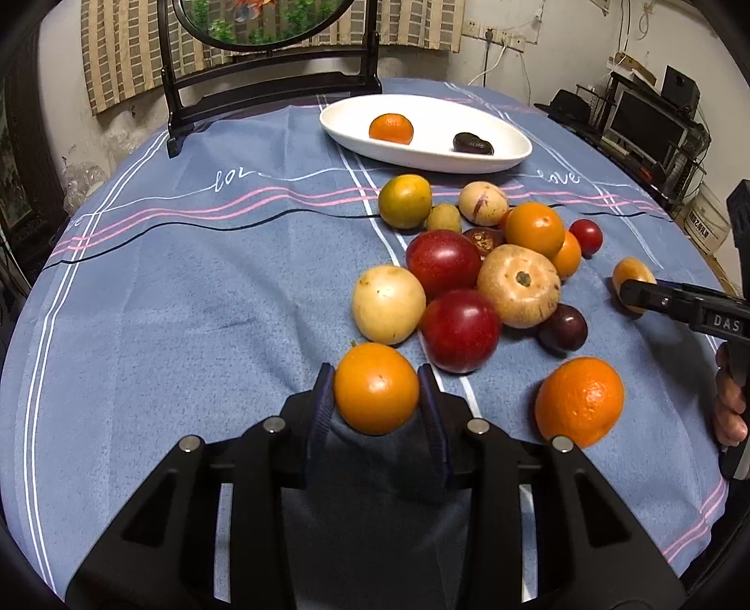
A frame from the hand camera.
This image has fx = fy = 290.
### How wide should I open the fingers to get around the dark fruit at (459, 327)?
roughly 3.5cm

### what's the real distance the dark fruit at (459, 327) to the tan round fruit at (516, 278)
approx 4.3cm

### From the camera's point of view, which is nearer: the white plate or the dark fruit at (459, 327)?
The dark fruit is nearer the lens.

